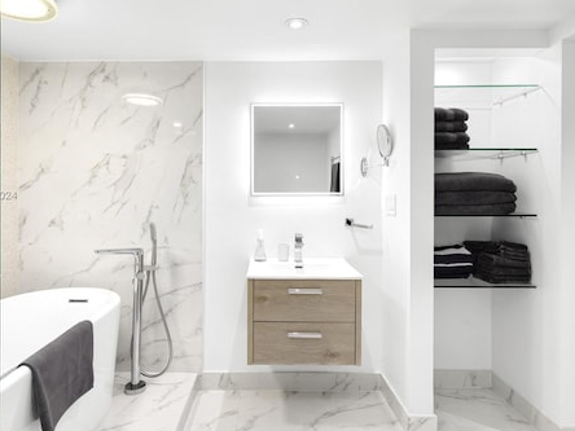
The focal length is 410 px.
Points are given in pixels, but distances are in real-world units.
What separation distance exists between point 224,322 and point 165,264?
21.4 inches

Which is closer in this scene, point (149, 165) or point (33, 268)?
point (33, 268)

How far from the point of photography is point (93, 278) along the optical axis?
7.98 feet

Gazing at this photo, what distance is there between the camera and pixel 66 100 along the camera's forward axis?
7.79ft

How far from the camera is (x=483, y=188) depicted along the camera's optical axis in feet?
7.63

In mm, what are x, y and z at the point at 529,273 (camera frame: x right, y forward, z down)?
(1318, 2344, 315)

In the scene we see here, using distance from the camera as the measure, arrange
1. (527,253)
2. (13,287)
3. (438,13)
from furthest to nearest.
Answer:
1. (527,253)
2. (438,13)
3. (13,287)

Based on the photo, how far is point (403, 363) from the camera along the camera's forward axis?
2326mm

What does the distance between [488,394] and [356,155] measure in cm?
172

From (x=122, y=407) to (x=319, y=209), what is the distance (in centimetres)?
162

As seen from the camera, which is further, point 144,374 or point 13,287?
point 144,374

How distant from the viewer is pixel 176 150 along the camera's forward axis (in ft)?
8.50

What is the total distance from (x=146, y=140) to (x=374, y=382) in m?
2.14

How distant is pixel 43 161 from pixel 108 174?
42 cm

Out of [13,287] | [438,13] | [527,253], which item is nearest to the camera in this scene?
[13,287]

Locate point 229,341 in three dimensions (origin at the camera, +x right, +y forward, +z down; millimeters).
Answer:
(-381, 2701, 816)

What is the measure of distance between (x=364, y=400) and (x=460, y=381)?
0.66m

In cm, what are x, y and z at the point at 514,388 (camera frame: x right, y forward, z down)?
(133, 255, 102)

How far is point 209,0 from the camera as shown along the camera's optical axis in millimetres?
1738

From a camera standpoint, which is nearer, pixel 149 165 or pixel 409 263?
pixel 409 263

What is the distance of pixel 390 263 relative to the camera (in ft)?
8.33

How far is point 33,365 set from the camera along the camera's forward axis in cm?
134

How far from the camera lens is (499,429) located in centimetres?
235
